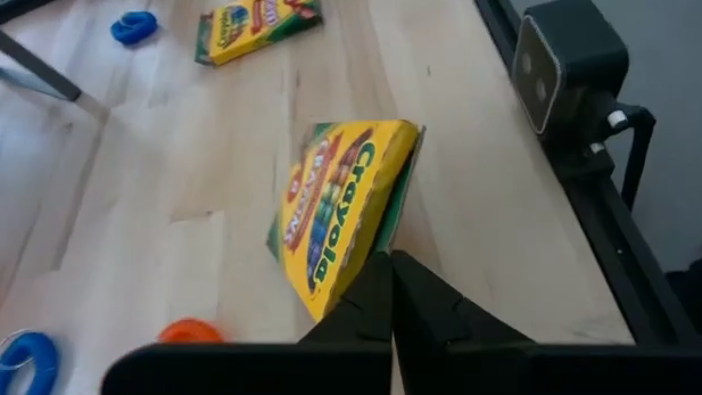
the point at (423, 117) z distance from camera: 22 centimeters
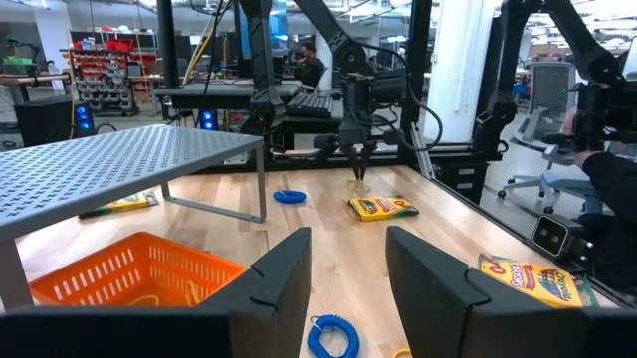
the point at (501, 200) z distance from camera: 279 centimeters
